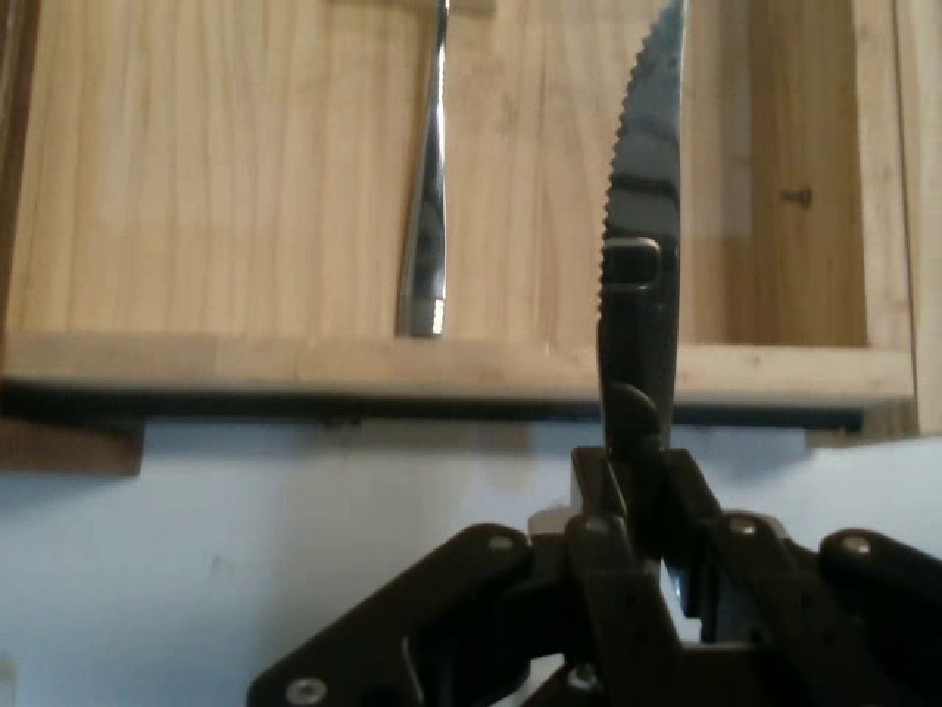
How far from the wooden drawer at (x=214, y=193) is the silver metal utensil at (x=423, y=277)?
0.098 metres
